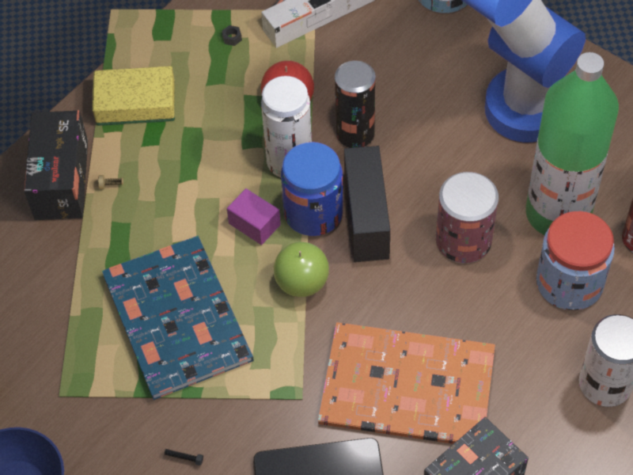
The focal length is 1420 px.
Now determine: point (297, 195) or point (20, 49), which is farther from the camera? Point (20, 49)
Please estimate how far point (219, 354) lies from the jar seen at (575, 260). A rough figure will do. 0.5 metres
From where this photo was taken, how far away is point (180, 68)? A rough figure will do. 2.0 metres
If I'm looking through this camera, how far away is the box seen at (56, 165)? A rough figure will do. 1.9 metres
Find the depth of the jar seen at (575, 260). A rough figure will do. 1.7 metres
What's the camera depth reading for point (219, 354)? A rough figure will do. 1.8 metres
Is point (56, 201) more than 1 metre from where the picture was taken? Yes or no? Yes
distance camera point (396, 359)
A rough figure will do. 1.8 metres
